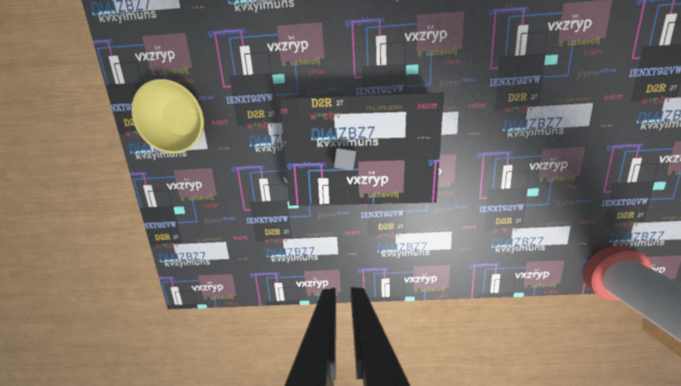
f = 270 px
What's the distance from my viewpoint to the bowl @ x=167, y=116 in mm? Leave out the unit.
396
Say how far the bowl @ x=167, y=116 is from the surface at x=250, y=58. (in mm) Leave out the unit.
149
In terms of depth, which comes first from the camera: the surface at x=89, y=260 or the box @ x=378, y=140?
box @ x=378, y=140
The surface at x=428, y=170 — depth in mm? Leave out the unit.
354
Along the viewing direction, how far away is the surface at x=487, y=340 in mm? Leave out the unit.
1398
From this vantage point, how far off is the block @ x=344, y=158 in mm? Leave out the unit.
329
